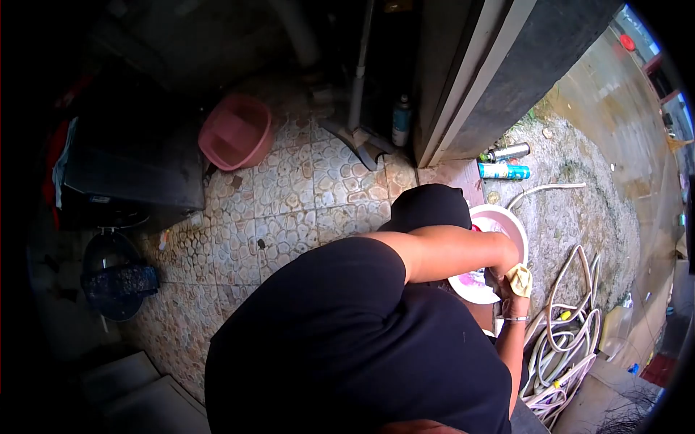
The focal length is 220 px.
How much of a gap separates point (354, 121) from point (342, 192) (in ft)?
0.920

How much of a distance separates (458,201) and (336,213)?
1.836 ft

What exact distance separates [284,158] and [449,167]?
69.9cm

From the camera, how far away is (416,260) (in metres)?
0.270

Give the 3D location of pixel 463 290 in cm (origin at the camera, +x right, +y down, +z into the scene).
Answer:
(36.1, 24.1, 73.7)

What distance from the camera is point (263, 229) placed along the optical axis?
34.83 inches

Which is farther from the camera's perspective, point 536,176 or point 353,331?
point 536,176

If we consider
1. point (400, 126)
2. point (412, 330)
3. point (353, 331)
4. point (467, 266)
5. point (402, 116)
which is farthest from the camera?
point (400, 126)

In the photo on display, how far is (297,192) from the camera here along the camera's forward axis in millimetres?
883

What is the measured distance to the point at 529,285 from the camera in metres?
0.351

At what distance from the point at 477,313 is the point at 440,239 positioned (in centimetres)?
67.4

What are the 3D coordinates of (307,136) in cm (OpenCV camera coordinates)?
(-25.4, -38.6, 90.4)

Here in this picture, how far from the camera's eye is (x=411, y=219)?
0.373 metres

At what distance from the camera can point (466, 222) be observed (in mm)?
396

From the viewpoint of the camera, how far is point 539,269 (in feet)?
2.767

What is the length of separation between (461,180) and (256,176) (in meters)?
0.877

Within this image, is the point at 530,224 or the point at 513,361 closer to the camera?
the point at 513,361

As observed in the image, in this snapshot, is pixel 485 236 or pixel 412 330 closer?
pixel 412 330

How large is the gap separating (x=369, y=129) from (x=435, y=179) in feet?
1.105

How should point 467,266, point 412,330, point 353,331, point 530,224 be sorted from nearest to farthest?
point 353,331 < point 412,330 < point 467,266 < point 530,224

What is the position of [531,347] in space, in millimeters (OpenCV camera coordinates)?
(849, 630, 764)

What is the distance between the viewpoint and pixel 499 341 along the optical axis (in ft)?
1.241

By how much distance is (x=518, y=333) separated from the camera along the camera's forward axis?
1.132 feet
